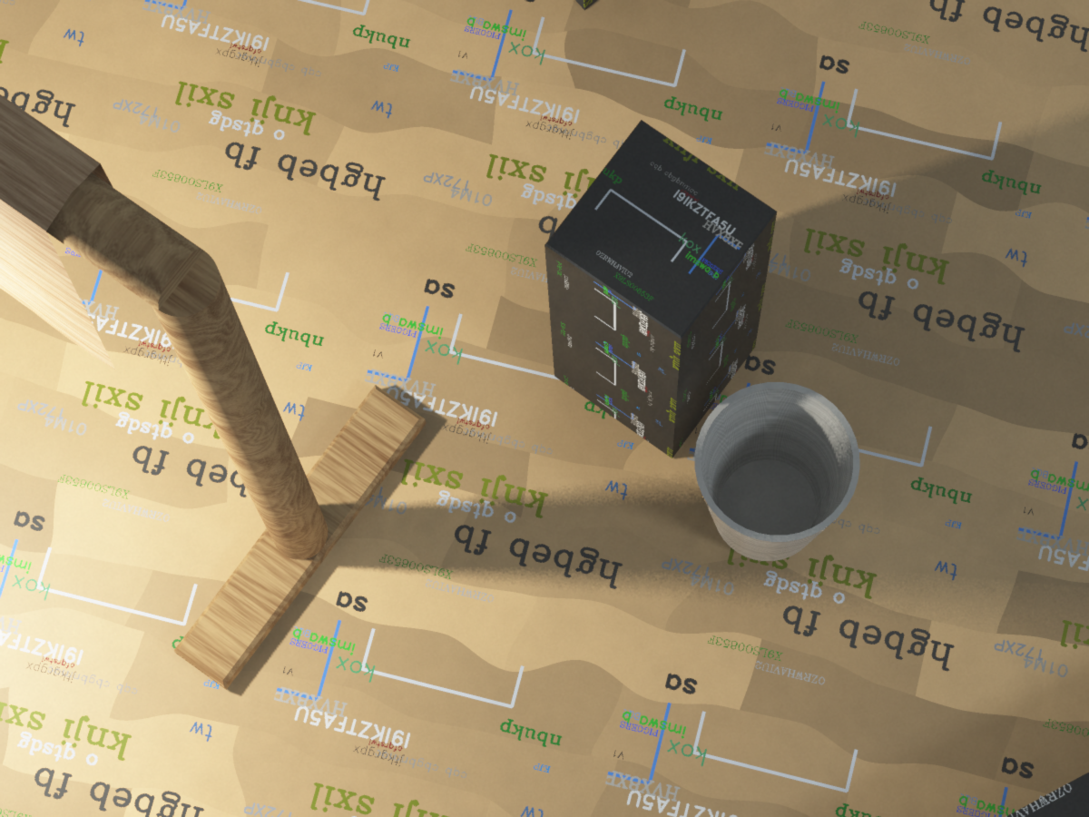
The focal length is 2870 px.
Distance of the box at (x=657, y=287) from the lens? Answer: Approx. 3.9 feet
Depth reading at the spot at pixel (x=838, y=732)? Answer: Approx. 4.4 feet
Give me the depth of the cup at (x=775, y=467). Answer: Approx. 4.5 feet
